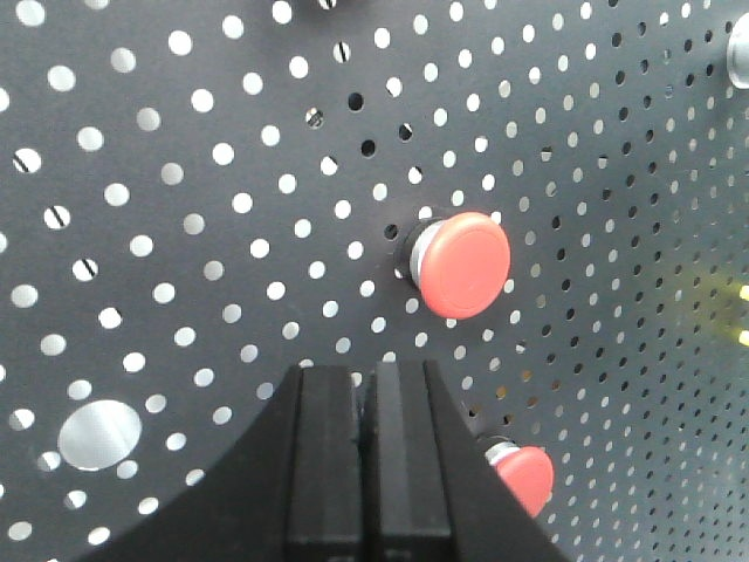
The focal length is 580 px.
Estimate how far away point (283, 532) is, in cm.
6.6
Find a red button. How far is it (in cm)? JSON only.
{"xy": [464, 269], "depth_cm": 20.5}
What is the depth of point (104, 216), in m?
0.170
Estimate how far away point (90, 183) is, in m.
0.166
